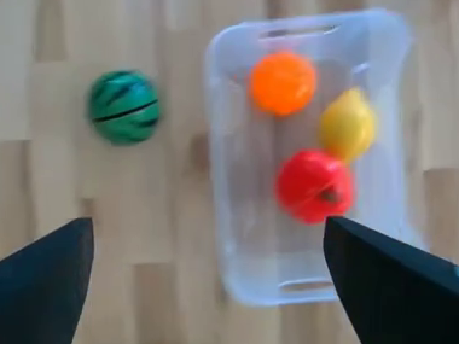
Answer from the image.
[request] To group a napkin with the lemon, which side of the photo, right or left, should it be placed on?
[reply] right
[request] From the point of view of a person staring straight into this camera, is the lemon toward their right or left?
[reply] left
